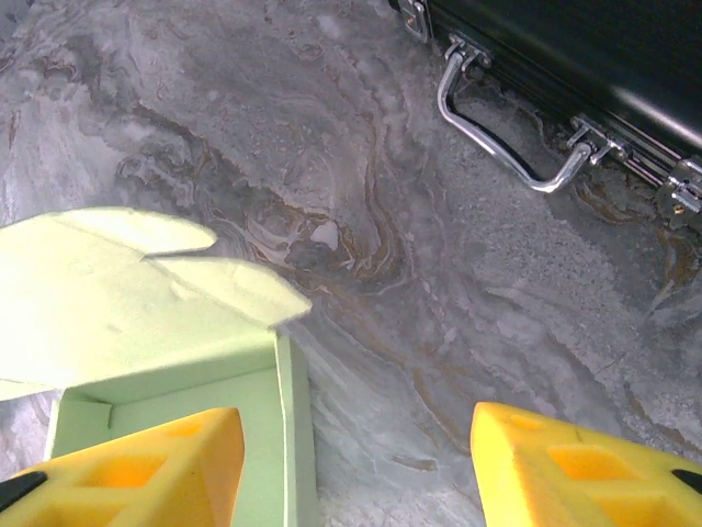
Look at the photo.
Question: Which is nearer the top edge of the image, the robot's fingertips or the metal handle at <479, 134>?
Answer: The metal handle at <479, 134> is closer to the top edge than the robot's fingertips.

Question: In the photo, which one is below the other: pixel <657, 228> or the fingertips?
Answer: The fingertips appear below pixel <657, 228> in the photo.

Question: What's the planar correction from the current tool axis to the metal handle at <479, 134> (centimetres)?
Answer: Move 7.7 centimetres right and 3.2 centimetres up.

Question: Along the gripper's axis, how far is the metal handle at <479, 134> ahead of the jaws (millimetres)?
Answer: It's 199 millimetres.

